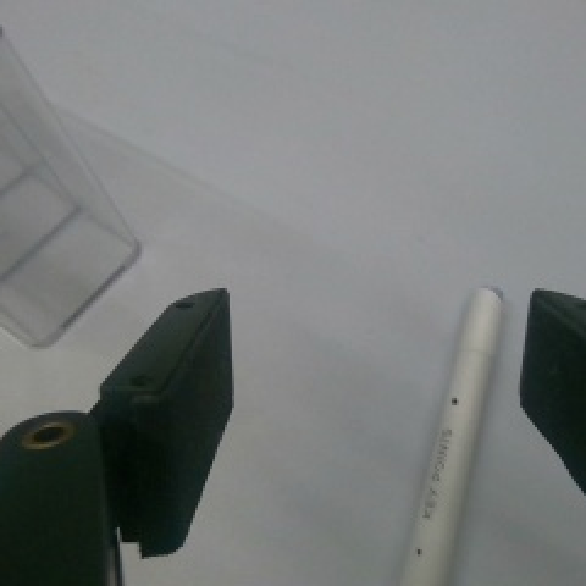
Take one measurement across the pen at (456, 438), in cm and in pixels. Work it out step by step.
Actual size ~ 1.3 cm
Opposite edges: (436, 434), (477, 443)
Size in the image = sqrt((477 - 436)**2 + (443 - 434)**2) = 42 px
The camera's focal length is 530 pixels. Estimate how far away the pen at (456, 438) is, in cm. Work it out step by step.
Distance from the camera = focal length * actual size / size in the image = 530 * 1.3 / 42 = 16.4 cm
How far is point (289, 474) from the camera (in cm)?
17.6
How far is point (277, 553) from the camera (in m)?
0.164
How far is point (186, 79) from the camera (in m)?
0.280
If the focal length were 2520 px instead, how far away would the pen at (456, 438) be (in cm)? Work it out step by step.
Distance from the camera = focal length * actual size / size in the image = 2520 * 1.3 / 42 = 78.0 cm
